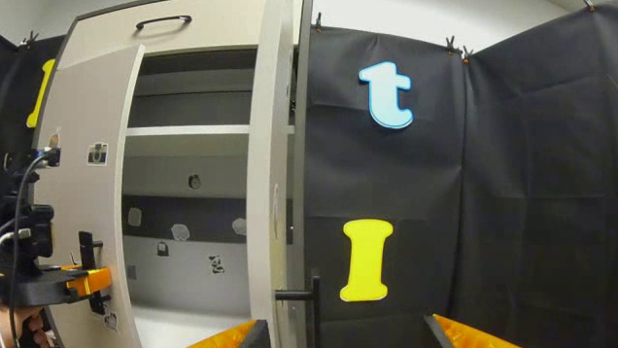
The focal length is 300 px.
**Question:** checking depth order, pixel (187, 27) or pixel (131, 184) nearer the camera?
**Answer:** pixel (187, 27)

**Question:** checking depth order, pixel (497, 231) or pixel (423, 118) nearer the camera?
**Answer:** pixel (497, 231)

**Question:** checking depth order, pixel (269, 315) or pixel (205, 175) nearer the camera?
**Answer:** pixel (269, 315)

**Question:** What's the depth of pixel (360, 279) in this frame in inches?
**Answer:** 28.0in

